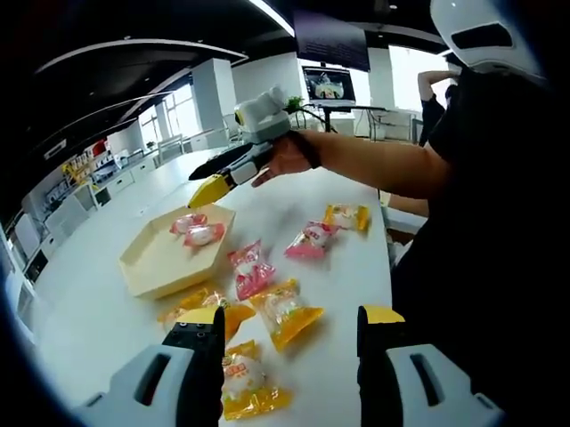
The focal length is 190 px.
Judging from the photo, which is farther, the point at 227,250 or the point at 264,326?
the point at 227,250

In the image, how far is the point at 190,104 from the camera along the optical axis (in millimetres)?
3973

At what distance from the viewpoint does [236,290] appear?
0.191 m

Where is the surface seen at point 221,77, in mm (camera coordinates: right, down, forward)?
(-1555, -3103, 3114)

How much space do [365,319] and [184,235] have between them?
0.982 ft

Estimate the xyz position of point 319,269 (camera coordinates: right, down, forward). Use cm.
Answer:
(3.2, 5.8, 20.8)

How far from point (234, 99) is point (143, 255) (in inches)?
180.99

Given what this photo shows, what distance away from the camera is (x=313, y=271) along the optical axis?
0.205m

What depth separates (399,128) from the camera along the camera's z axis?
340.5cm

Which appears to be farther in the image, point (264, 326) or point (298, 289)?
point (298, 289)

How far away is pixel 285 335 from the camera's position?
0.128 meters

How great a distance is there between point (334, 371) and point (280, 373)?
0.043 metres

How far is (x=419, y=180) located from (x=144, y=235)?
482 mm

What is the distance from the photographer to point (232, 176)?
0.222m

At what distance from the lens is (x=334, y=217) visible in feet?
0.847

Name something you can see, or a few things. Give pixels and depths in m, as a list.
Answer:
- counter (346, 268): 0.202 m

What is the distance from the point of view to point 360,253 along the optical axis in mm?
219

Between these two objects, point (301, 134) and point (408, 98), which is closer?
point (301, 134)
